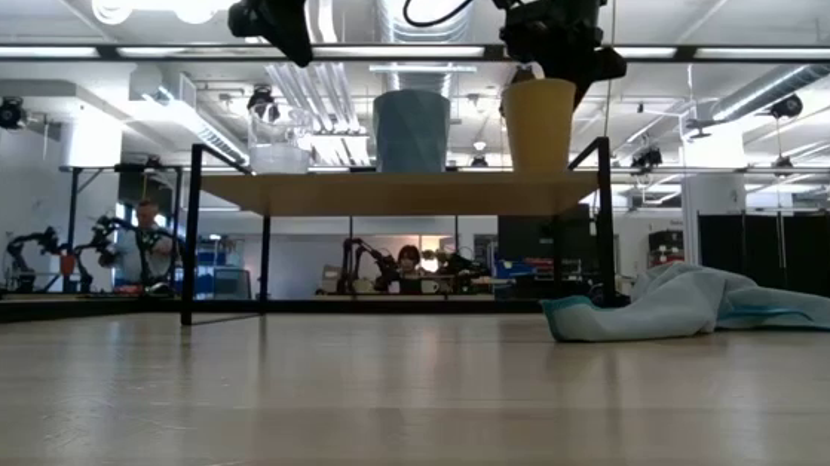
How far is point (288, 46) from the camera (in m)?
0.568
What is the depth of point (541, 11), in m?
0.482
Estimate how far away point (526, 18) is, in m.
0.495
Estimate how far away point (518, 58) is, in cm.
61.5
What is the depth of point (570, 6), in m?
0.535
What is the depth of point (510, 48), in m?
0.594
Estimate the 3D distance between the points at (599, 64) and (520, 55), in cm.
10.1
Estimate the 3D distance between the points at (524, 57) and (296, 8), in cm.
28.3
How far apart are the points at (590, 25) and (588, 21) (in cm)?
0.5
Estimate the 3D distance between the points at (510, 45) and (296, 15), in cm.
25.6
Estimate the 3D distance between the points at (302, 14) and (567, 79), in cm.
30.6
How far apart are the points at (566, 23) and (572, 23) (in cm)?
4.5
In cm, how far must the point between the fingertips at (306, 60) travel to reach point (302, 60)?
0.7
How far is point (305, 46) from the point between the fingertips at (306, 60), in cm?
1.8
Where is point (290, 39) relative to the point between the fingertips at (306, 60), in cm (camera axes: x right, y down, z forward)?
-1.3, -1.4, -2.5
